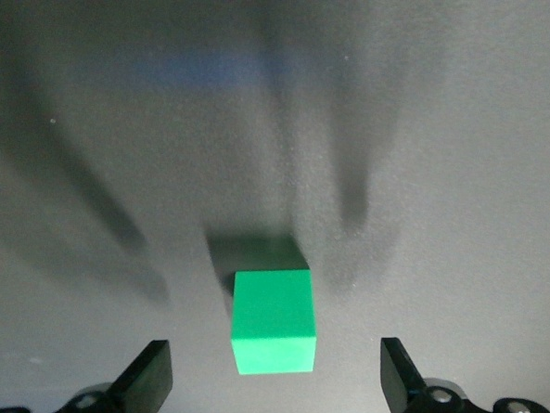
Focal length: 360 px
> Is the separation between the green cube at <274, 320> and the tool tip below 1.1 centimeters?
Nope.
